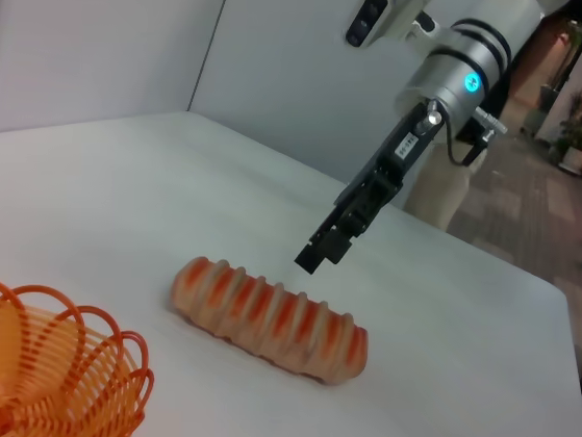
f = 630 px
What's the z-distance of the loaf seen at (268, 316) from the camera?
Depth: 40.7cm.
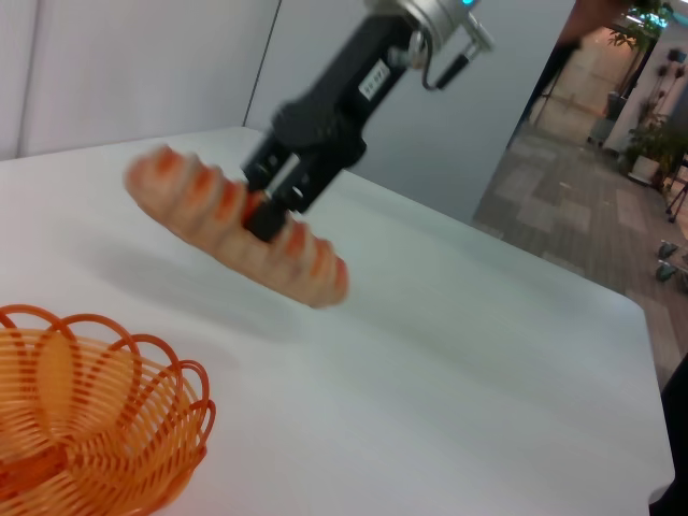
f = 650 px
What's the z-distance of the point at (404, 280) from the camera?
Depth: 60.3cm.
